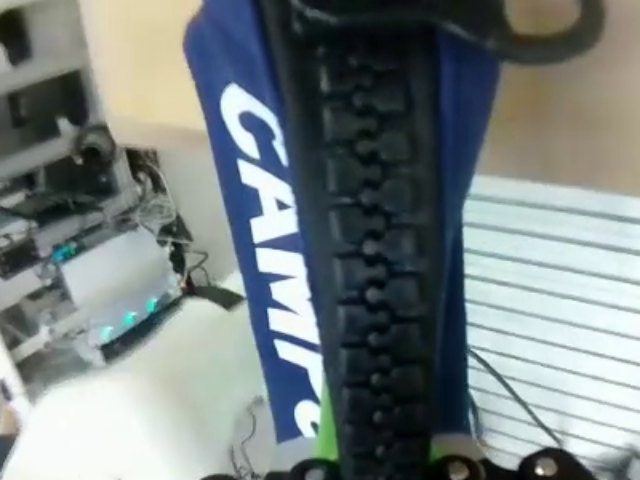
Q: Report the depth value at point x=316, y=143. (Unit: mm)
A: Its depth is about 82 millimeters.
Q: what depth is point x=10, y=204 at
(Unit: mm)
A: Around 1926 millimeters.
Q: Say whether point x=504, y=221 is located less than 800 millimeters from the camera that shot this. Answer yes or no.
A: yes
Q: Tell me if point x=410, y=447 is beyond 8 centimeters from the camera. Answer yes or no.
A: yes
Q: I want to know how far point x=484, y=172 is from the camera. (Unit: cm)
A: Looks like 36.9 centimeters.
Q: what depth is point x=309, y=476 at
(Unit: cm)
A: Roughly 11.0 centimeters.
